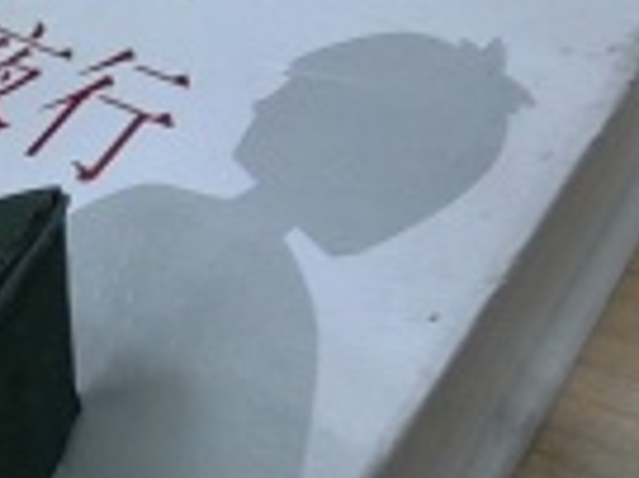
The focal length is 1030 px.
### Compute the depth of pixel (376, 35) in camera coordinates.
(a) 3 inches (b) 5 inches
b

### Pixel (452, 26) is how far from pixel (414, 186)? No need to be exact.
1 inch.

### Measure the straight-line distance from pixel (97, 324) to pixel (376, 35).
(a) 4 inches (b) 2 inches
b

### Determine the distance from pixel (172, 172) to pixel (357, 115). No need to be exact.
1 inch.

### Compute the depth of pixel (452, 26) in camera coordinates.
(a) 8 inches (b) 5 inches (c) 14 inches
b

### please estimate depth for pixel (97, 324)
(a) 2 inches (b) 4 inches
b

